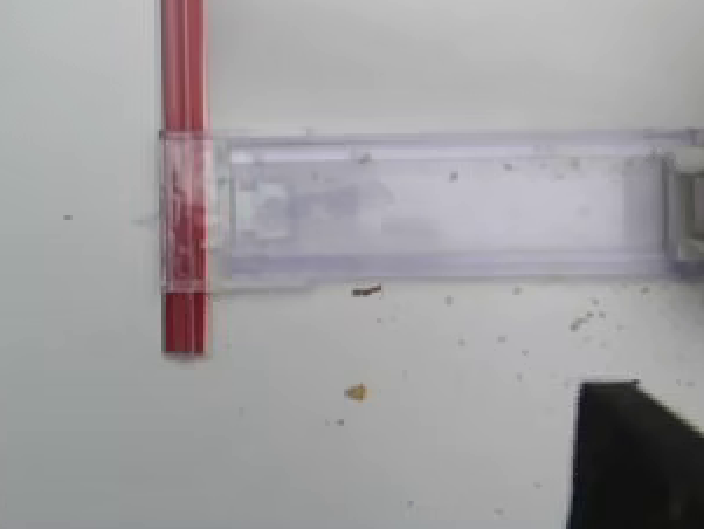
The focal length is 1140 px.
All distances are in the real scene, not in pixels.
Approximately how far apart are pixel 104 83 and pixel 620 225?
12.9cm

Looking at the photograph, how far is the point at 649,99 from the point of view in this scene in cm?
27.8

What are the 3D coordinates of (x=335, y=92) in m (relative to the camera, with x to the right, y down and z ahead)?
(-0.004, -0.042, 0.275)

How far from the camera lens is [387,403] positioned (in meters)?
0.285

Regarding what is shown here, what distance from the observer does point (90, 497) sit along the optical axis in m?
0.284

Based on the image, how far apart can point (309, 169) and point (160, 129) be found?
3.8 cm

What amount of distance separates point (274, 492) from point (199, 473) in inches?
0.75

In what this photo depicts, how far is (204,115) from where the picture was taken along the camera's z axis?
0.900ft

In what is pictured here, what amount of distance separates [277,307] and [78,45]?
0.080 meters

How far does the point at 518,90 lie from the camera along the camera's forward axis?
277mm

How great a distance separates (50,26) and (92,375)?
0.086m

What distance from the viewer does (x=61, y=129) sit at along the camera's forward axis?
27.3cm

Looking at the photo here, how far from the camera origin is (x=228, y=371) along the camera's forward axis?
0.282 meters

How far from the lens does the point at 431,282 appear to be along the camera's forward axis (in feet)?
0.926

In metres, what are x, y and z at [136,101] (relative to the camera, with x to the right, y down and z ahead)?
(-0.052, -0.039, 0.273)

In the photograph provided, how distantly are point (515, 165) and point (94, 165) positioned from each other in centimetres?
10.2

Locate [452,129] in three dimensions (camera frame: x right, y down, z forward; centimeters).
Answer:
(2.4, -3.3, 27.7)

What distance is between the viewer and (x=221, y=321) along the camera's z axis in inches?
11.05
